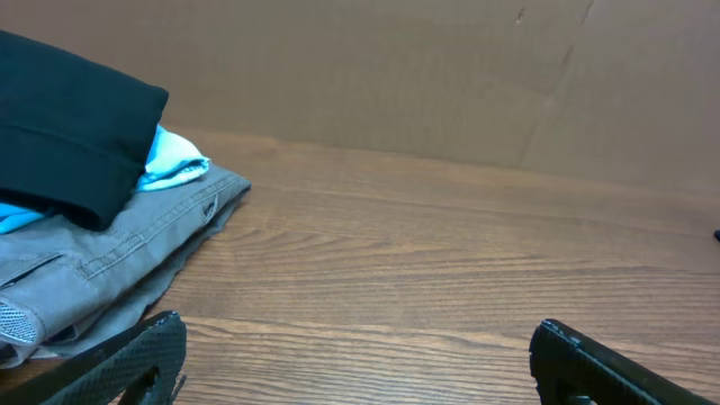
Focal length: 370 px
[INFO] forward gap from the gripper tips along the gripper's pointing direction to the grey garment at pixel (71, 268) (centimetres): 10.4
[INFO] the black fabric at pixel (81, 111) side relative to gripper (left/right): left
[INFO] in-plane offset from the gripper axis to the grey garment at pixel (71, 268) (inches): 6.7 left and 2.2 down
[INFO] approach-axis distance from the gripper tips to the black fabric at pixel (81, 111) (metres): 0.215
